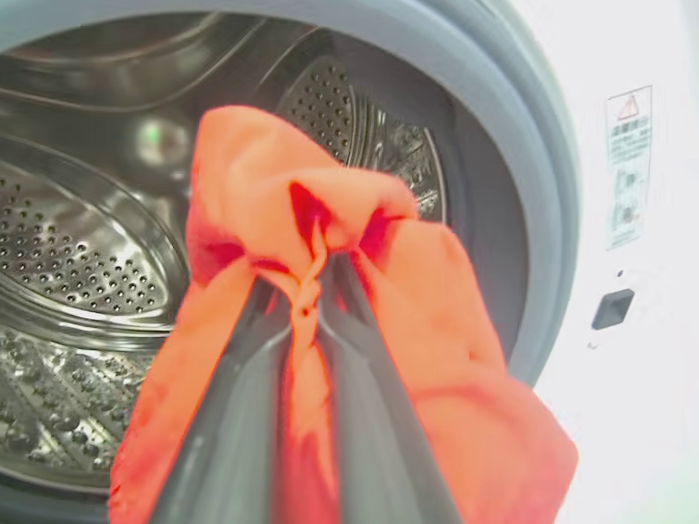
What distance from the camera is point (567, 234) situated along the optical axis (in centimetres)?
20.7

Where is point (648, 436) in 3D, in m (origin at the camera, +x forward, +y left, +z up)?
(0.311, -0.190, -0.111)

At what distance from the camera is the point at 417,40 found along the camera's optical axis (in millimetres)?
139

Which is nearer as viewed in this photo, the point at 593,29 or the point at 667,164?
the point at 593,29

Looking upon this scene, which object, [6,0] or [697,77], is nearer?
[6,0]

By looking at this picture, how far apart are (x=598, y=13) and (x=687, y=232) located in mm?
139

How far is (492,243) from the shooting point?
24.3 centimetres

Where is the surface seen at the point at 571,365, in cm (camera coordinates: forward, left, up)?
(26.9, -12.3, -5.7)

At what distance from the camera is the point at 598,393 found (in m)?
0.295

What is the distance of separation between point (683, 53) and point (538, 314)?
129mm

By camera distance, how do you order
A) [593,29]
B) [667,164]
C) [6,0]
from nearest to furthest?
[6,0] → [593,29] → [667,164]

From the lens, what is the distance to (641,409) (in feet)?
0.990

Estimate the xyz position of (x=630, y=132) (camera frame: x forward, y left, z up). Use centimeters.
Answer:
(19.4, -11.7, 5.4)

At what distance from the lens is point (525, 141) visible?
175 mm

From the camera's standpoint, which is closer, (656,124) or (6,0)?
(6,0)

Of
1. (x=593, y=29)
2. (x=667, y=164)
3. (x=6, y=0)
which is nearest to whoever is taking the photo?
(x=6, y=0)

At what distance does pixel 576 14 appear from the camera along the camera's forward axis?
15.6 centimetres

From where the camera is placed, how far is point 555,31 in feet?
0.513

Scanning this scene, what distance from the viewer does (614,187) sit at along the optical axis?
20.8 centimetres

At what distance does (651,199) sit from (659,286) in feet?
0.208

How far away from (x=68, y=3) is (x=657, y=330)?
1.045 ft

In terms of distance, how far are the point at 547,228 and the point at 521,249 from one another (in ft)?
0.073

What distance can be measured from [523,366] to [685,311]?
3.78 inches
